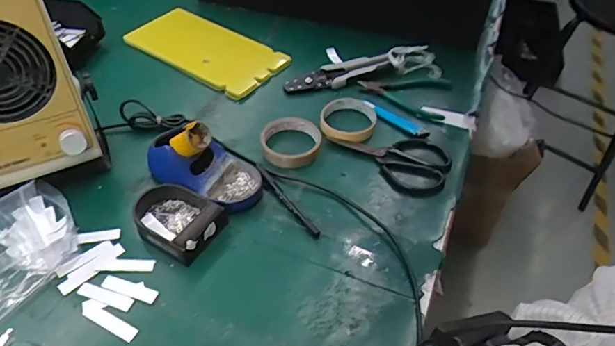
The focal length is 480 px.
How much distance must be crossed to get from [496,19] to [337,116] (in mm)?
380

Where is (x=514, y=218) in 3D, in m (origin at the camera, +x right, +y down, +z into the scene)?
(0.608, 0.134, 1.410)

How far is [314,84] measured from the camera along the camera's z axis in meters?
0.76

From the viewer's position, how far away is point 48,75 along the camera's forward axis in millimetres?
526

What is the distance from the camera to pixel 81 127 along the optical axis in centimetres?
56.2

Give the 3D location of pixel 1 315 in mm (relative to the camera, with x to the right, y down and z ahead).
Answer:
(-318, 148, 499)

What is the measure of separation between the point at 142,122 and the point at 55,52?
17.6 cm

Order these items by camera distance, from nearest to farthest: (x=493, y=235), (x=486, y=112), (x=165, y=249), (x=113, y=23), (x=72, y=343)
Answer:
(x=72, y=343) → (x=165, y=249) → (x=113, y=23) → (x=486, y=112) → (x=493, y=235)

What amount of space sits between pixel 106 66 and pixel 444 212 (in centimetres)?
58.8

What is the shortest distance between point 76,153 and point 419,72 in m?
0.53

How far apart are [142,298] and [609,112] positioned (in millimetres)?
2015

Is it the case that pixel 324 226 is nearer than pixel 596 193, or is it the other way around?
pixel 324 226

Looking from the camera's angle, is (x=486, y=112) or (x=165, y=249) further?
(x=486, y=112)

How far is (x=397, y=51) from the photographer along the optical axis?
0.77m

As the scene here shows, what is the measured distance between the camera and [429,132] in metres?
0.70

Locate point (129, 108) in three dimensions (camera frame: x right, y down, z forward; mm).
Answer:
(-255, -93, 687)

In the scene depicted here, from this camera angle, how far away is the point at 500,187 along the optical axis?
129.3 centimetres

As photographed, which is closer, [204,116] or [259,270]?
[259,270]

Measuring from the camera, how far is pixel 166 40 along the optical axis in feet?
2.64

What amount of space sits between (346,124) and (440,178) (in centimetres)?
16.5

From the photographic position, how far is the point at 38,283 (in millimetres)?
528

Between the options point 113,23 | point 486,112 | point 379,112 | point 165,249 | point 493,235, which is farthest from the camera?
point 493,235

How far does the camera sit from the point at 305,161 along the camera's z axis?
0.65 metres
